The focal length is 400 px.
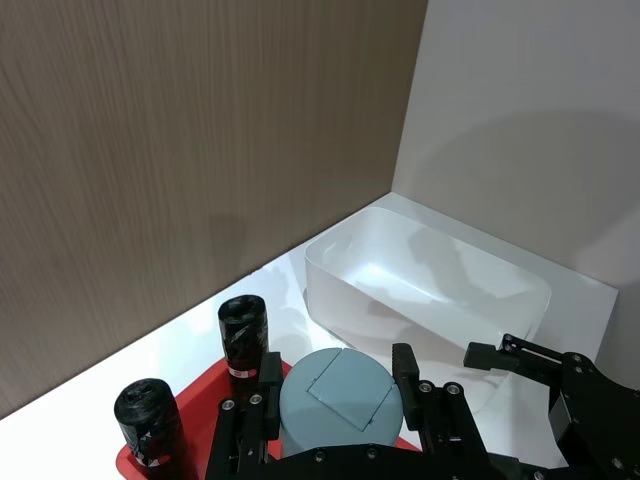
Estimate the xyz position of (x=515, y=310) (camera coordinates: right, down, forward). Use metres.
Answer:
(0.283, 0.112, 0.573)

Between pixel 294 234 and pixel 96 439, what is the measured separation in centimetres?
42.3

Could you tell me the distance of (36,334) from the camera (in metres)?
0.429

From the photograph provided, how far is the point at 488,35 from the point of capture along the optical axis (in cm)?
68.3

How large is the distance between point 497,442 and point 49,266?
0.538 metres

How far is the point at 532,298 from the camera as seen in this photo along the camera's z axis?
1.779ft

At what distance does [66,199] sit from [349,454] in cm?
38.8

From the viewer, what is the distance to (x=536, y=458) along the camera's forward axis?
0.446 meters

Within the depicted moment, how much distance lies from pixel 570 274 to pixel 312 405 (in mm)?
743

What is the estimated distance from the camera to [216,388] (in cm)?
42.8

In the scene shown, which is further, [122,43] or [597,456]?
[122,43]

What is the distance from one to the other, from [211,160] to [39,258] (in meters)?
0.220

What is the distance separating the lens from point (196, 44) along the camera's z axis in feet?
1.402

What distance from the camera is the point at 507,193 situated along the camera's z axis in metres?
0.771

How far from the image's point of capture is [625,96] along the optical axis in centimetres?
59.7

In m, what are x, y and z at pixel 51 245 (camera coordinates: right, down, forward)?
(-0.278, 0.012, 0.401)

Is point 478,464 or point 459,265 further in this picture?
point 459,265

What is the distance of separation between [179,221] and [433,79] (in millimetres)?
567

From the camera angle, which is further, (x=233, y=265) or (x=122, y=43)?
(x=233, y=265)

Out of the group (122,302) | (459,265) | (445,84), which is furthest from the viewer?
(445,84)

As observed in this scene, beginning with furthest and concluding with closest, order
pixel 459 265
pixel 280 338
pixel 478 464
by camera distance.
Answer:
pixel 459 265, pixel 280 338, pixel 478 464

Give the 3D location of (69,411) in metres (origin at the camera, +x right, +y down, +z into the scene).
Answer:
(-0.296, 0.208, 0.457)

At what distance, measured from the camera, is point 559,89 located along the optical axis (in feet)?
2.122
